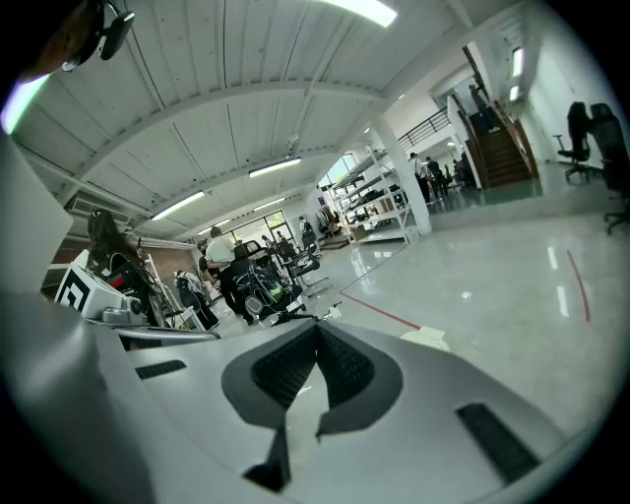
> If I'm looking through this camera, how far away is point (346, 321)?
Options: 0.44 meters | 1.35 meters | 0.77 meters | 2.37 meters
1.35 meters
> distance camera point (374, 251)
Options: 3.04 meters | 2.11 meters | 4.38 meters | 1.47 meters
3.04 meters
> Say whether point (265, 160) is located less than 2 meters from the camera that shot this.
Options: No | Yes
No
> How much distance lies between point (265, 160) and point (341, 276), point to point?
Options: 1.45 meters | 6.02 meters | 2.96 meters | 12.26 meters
2.96 meters
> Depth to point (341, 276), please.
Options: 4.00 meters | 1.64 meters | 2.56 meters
2.56 meters
